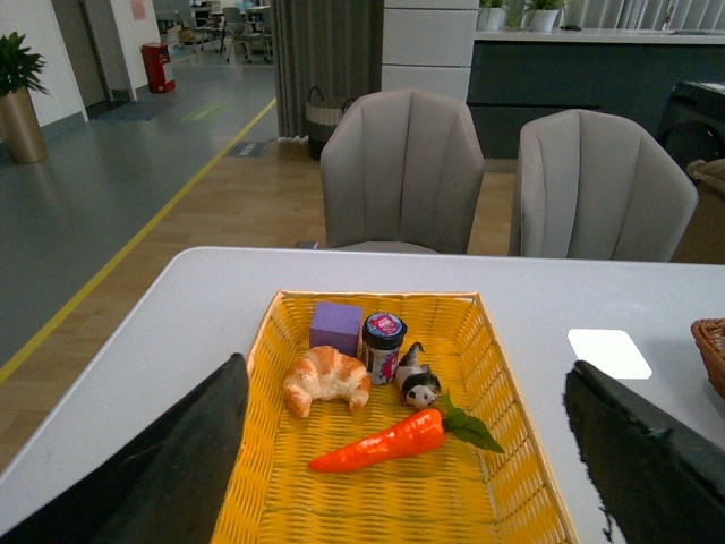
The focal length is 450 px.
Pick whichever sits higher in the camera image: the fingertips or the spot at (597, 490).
In the camera image, the fingertips appear higher than the spot at (597, 490).
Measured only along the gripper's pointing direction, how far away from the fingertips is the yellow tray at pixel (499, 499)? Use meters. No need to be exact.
About 0.18 meters along the axis.
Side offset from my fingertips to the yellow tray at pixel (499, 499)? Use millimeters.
Around 120 millimeters to the right.
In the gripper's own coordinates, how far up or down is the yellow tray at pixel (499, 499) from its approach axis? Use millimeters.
Move 319 millimeters down.
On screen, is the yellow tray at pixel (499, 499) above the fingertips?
No.
